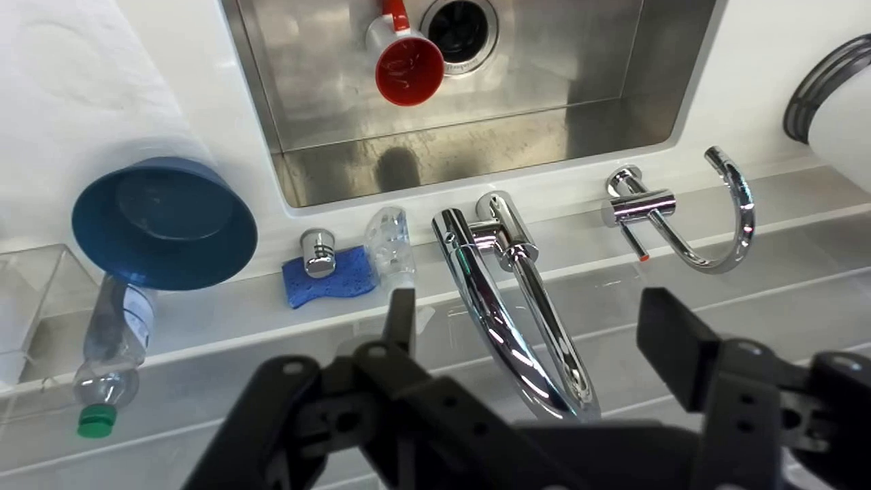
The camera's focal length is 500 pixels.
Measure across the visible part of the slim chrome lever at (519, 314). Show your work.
True size ~ 9.1 cm
Edges: (480, 331), (551, 302)
Size in pixels = sqrt((551 - 480)**2 + (331 - 302)**2) = 77 px
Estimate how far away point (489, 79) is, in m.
0.770
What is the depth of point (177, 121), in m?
0.522
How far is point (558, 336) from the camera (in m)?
0.551
